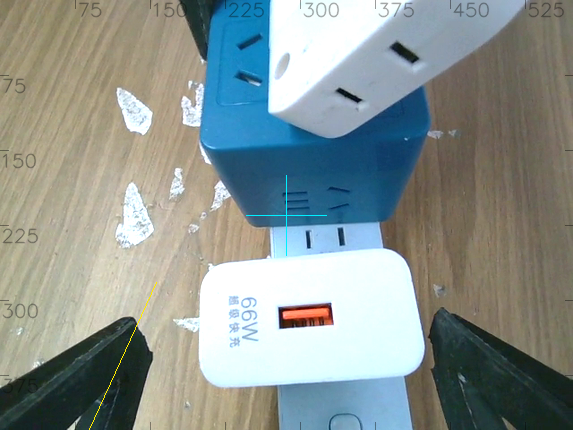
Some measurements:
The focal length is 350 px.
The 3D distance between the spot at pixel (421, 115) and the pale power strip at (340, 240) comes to 63 millimeters.
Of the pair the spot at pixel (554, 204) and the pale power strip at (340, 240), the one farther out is the spot at pixel (554, 204).
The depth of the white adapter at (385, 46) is 54 millimeters.
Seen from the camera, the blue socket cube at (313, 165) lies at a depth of 95 millimeters.
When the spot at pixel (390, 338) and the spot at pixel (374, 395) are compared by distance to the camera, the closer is the spot at pixel (390, 338).
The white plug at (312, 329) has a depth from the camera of 79 millimeters.
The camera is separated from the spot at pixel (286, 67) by 76 millimeters.
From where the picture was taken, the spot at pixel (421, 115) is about 86 millimeters away.
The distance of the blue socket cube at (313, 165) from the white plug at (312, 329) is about 43 millimeters.
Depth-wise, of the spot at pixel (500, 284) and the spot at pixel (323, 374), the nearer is the spot at pixel (323, 374).
